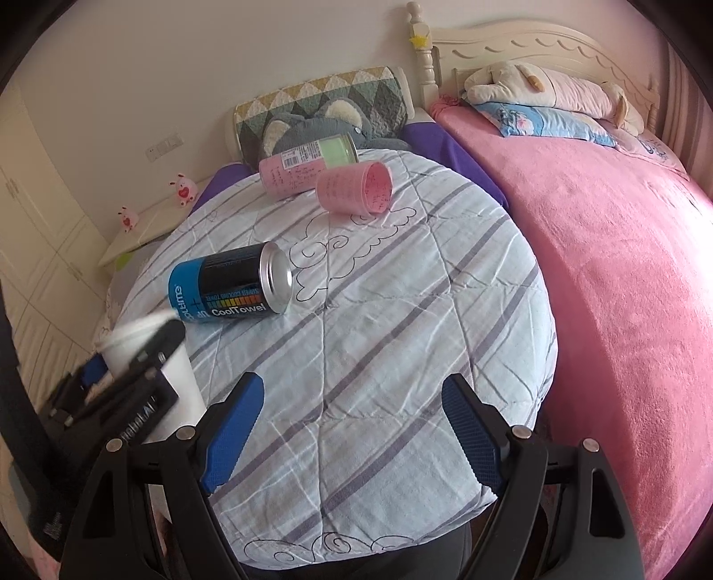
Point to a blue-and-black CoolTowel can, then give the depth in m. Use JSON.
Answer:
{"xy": [230, 286], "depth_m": 0.213}

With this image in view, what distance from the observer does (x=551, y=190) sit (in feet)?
1.610

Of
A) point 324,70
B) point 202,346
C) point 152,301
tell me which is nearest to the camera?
point 202,346

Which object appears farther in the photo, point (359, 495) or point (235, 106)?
point (235, 106)

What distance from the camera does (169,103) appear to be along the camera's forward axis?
32.62 inches

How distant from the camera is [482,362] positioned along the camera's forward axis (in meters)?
0.178

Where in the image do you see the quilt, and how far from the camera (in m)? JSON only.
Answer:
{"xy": [401, 312], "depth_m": 0.218}

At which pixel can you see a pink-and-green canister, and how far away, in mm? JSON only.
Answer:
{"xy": [308, 167], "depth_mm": 328}

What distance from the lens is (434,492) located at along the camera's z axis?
137 mm

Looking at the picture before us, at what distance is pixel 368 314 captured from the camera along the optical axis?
22.5 centimetres

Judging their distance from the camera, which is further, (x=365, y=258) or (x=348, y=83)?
(x=348, y=83)

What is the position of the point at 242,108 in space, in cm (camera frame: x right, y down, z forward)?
(-45.3, -82.0, 85.8)

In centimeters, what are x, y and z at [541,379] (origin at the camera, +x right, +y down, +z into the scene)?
(14.9, 5.7, 17.4)

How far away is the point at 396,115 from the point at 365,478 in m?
1.072

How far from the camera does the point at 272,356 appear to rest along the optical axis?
22.2 centimetres

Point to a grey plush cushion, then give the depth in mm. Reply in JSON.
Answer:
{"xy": [312, 123], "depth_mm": 778}

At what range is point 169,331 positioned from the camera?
147mm

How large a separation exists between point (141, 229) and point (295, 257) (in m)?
1.427

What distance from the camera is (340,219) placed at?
310mm

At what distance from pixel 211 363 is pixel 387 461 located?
0.178 metres

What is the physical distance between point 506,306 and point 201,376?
0.275 m

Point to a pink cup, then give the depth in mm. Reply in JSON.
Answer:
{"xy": [354, 188], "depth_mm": 266}

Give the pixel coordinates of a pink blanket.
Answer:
(624, 268)
